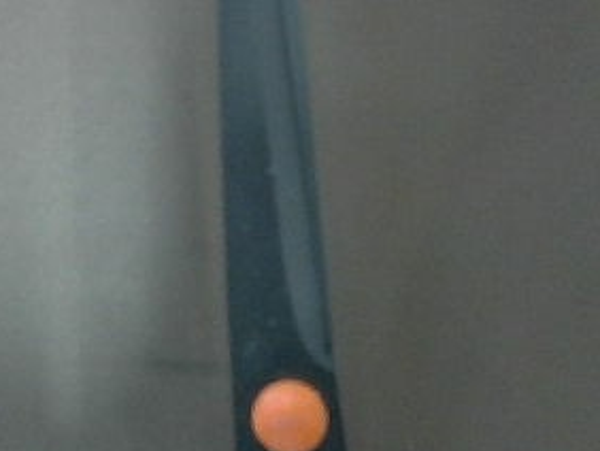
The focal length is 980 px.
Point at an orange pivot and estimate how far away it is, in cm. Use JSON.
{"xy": [288, 409], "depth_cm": 13.0}
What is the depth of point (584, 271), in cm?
14.7
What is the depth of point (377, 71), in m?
0.14
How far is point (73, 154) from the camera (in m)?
0.15
